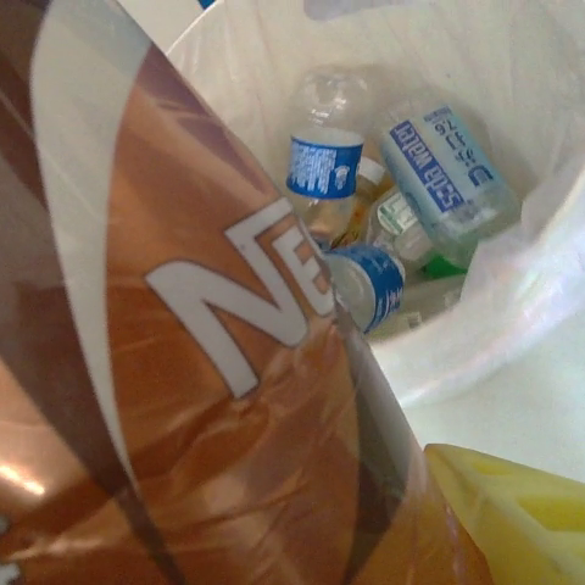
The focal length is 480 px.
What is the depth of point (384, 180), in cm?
43.0
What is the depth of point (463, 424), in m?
0.43
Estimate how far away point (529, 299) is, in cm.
18.6
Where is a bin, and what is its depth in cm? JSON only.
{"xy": [538, 72], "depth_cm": 25.3}
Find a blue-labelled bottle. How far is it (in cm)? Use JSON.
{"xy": [332, 116], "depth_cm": 39.5}
